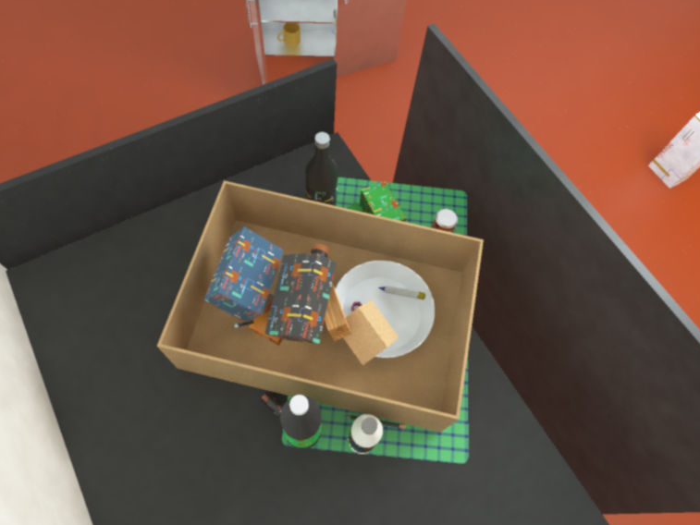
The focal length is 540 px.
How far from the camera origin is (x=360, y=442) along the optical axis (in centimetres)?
102.7

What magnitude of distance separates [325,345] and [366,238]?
27.3 cm

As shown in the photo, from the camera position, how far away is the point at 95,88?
8.332 feet

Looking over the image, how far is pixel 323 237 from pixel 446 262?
31.1 cm

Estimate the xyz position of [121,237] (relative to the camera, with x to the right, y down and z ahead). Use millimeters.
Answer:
(-568, -63, 1340)

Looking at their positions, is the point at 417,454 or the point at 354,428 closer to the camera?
the point at 354,428

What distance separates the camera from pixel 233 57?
105.18 inches

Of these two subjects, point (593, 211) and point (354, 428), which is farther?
point (593, 211)

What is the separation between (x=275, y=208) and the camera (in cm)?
127.3

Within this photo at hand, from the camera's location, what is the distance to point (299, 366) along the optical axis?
1219 millimetres

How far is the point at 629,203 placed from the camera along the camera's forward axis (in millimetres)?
2424

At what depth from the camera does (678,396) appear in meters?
1.14

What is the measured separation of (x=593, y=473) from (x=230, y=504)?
111.6 cm

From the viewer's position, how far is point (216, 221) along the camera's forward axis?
1223 mm

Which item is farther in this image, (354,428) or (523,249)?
(523,249)

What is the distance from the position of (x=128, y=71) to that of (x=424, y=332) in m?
2.13

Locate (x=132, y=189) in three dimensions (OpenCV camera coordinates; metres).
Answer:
(-0.539, -0.180, 1.338)
